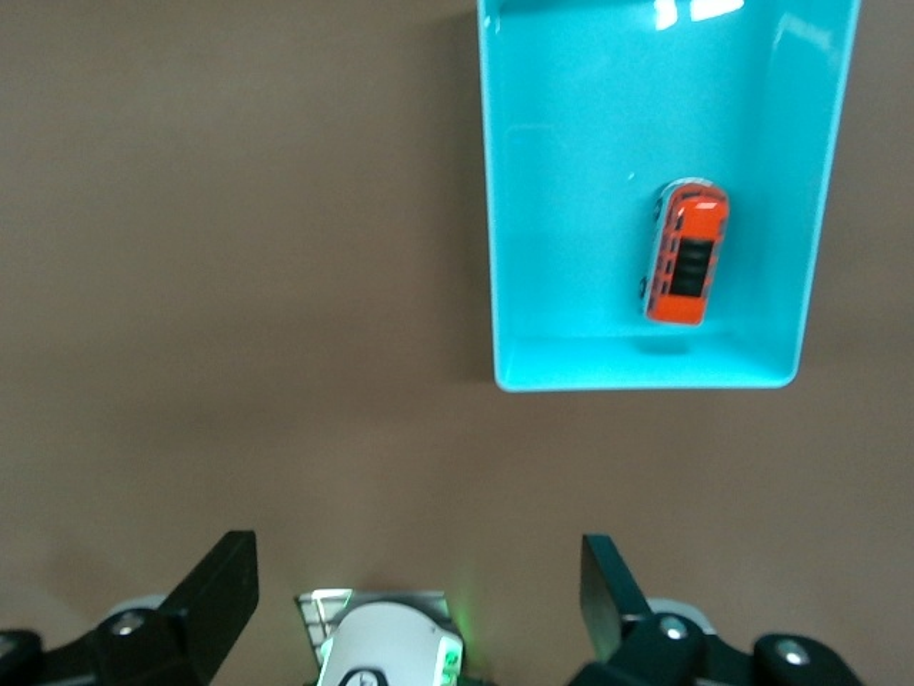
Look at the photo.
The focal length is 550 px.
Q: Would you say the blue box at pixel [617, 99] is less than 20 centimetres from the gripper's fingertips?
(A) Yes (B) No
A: (B)
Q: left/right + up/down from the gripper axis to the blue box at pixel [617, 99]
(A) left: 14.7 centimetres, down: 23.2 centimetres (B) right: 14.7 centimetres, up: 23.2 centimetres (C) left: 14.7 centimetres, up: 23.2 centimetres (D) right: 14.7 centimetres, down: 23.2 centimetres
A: (B)
